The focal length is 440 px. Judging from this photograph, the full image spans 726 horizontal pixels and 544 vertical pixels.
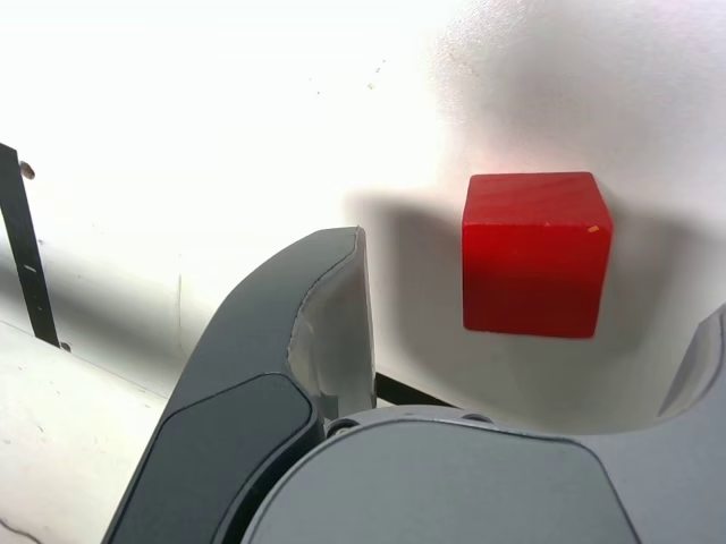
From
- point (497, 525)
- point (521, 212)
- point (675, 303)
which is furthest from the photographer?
point (675, 303)

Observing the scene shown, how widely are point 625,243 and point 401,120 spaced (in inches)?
3.59

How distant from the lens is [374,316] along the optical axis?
209 mm

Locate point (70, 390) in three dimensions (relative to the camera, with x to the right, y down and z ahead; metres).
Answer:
(-0.220, 0.090, 0.335)

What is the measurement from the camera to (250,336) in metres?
0.08

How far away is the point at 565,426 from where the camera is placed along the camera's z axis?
0.21 m

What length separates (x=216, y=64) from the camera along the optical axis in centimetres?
16.4

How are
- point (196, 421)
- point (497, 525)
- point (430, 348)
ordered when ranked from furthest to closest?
point (430, 348) > point (196, 421) > point (497, 525)

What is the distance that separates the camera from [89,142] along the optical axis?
0.658ft

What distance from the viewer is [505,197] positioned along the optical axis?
138mm

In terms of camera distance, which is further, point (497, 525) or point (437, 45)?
point (437, 45)

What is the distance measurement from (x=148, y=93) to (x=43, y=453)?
407mm

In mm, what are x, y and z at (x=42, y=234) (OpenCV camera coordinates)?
(-177, -22, 245)

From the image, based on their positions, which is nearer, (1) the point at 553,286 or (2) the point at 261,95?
(1) the point at 553,286

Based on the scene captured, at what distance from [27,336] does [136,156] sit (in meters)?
0.20

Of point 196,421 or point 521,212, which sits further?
point 521,212

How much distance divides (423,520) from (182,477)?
0.04 meters

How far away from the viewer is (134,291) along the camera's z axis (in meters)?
0.25

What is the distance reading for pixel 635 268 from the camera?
0.526 feet

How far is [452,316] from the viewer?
19.6 cm

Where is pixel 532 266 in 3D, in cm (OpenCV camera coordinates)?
(5.1, -0.2, 12.9)

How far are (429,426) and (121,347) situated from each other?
0.28m

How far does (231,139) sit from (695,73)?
6.19 inches
